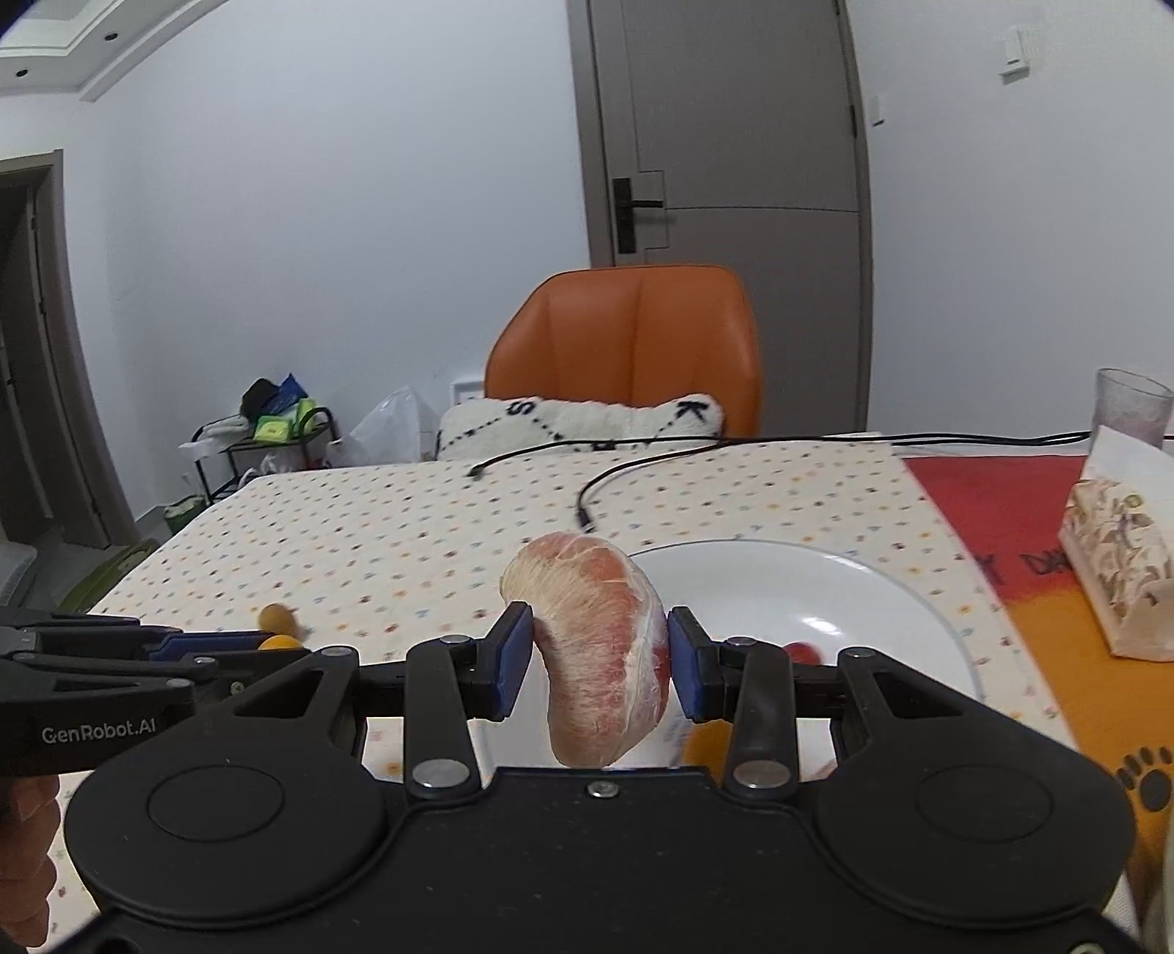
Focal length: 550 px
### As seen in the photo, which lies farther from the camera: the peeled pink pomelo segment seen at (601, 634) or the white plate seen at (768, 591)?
It would be the white plate.

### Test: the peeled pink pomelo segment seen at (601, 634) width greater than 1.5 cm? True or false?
True

